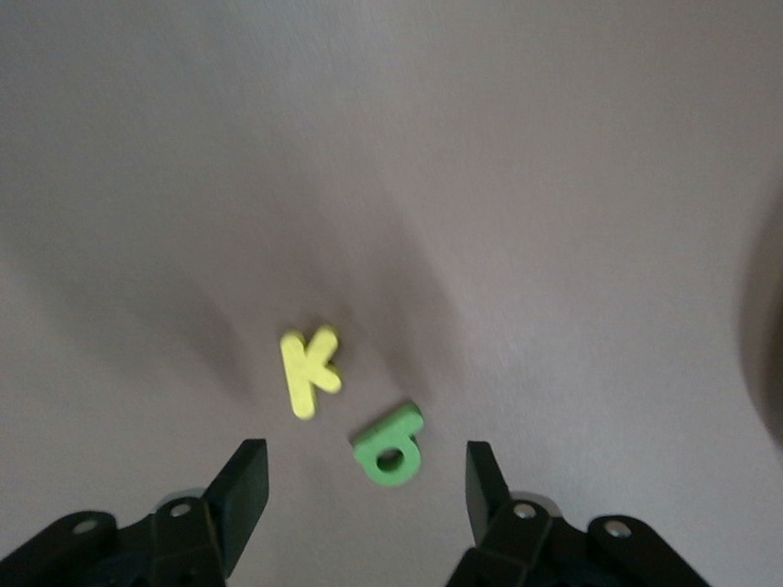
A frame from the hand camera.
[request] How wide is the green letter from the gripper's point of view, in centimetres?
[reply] 2.8 cm.
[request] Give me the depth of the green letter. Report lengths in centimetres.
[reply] 19.2 cm.
